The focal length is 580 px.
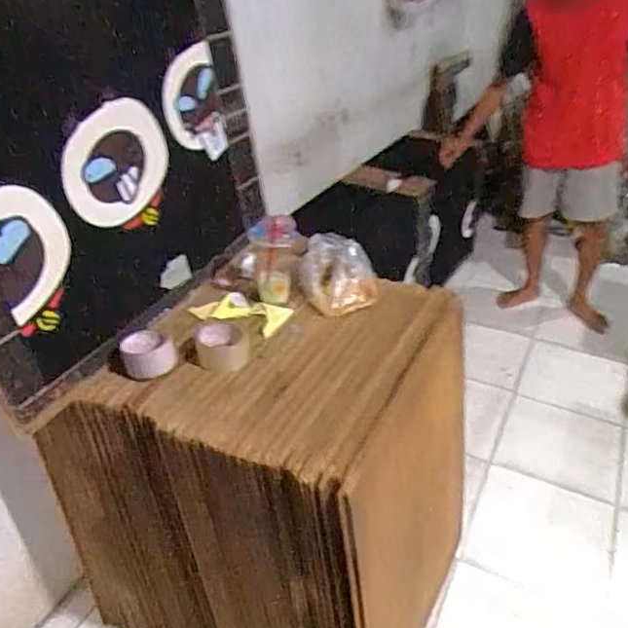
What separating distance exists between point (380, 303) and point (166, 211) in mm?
454

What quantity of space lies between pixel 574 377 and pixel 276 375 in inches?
67.78

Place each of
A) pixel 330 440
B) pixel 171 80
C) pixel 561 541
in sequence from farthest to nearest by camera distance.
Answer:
1. pixel 561 541
2. pixel 171 80
3. pixel 330 440

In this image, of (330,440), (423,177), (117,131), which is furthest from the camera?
(423,177)

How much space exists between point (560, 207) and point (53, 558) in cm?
219.2

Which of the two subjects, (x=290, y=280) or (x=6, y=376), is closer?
(x=6, y=376)

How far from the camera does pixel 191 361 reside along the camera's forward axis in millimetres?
1033

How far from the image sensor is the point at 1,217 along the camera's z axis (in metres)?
0.836

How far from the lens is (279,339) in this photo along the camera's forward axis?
3.662 ft

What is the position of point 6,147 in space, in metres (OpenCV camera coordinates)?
(-0.459, -0.247, 0.917)

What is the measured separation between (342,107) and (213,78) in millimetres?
1113

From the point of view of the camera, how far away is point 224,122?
4.206 feet

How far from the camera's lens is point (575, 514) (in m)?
1.744

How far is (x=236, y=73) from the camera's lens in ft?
4.213

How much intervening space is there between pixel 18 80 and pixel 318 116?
169.3cm

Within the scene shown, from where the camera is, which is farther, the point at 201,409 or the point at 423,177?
the point at 423,177

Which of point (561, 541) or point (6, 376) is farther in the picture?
point (561, 541)

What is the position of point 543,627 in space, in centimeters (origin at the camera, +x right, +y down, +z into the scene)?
(58.5, 79.9, 140.7)

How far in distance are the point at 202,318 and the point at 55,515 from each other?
677 mm

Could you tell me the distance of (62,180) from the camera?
3.113ft

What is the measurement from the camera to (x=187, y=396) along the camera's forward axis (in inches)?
38.49

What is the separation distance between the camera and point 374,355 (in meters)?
1.060

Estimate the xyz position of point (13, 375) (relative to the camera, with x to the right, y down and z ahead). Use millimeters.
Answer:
(-443, 92, 886)
